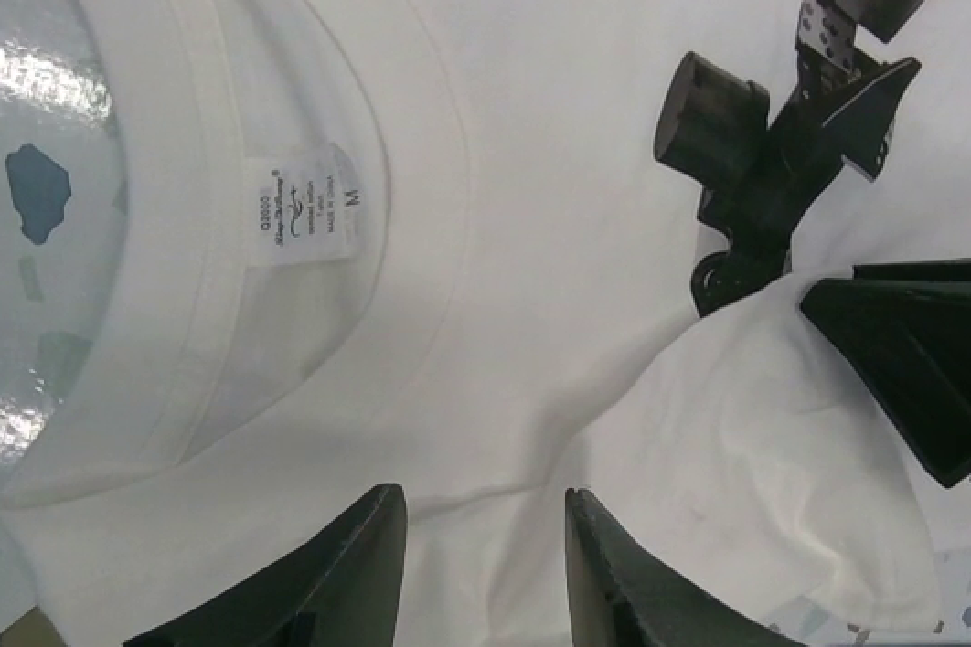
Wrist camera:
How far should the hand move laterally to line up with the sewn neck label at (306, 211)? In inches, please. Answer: left by 1.9 inches
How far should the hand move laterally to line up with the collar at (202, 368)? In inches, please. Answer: left by 3.0 inches
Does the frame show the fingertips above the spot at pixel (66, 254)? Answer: no
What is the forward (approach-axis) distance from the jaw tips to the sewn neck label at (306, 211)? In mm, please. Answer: 78 millimetres
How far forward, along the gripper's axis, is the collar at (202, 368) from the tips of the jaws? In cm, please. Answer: 4.7 centimetres
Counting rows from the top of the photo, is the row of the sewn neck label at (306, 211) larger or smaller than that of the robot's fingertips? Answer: smaller
